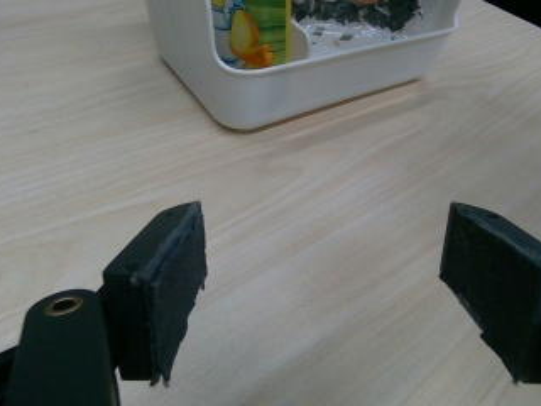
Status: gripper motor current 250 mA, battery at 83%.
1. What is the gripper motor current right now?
The gripper motor current is 250 mA.
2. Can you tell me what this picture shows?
Two dark gripper fingers are held over a light wood-grain surface, with a white bin holding colorful packaging beyond them.
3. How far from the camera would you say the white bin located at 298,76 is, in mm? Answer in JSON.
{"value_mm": 230}
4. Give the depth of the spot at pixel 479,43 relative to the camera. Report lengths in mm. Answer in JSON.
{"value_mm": 397}
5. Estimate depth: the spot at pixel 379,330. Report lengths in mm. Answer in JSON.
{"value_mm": 171}
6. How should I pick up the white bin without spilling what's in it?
Hold it level with a firm grip on opposite sides and lift it slowly.
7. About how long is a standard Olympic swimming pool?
50 meters
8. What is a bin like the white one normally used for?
Storing and organizing small items
